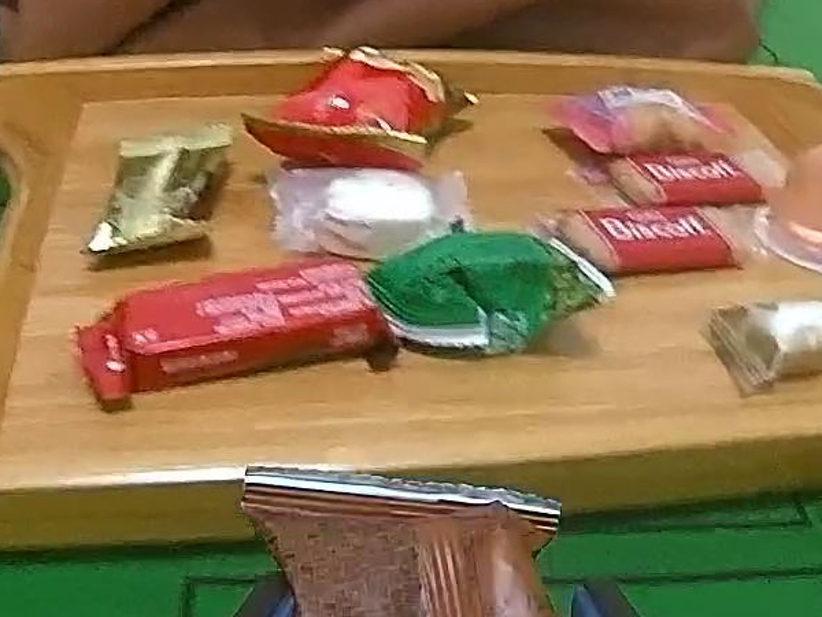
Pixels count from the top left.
Input: how long is the long red foil bar wrapper at x=219, y=325
Output: 7.8 centimetres
